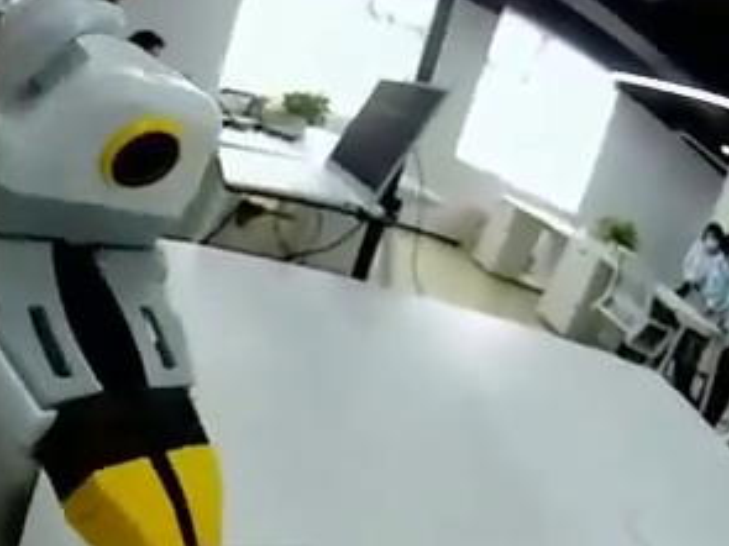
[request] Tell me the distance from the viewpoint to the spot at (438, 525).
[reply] Roughly 36.9 centimeters
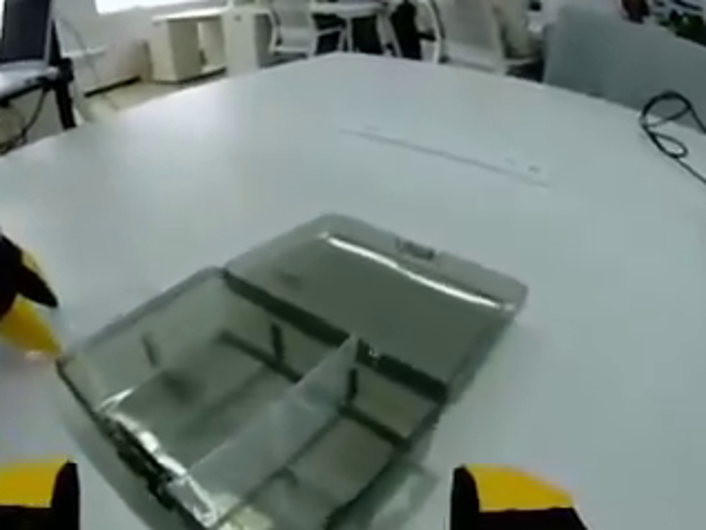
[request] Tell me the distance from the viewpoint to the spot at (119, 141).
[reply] Roughly 62.7 centimeters
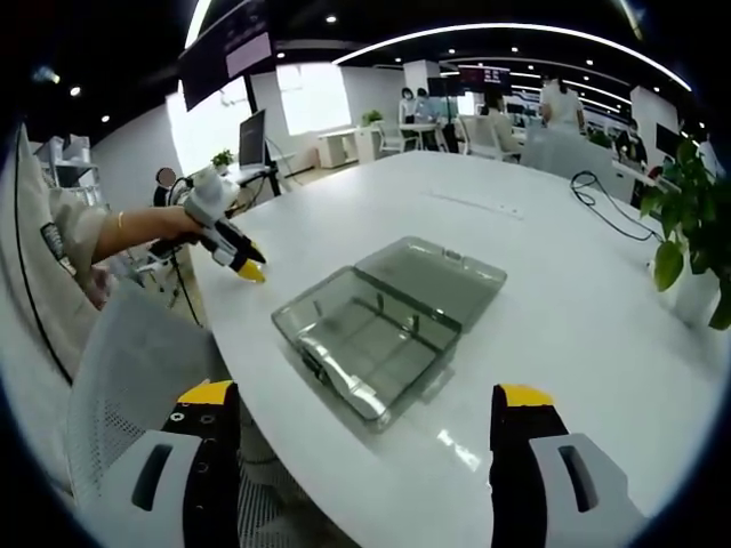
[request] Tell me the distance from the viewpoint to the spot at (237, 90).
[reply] Roughly 297.7 centimeters
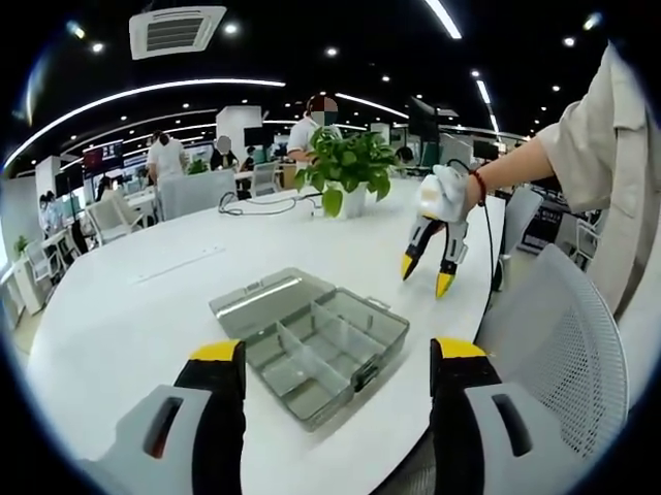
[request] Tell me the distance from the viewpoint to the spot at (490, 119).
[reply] Roughly 405.1 centimeters
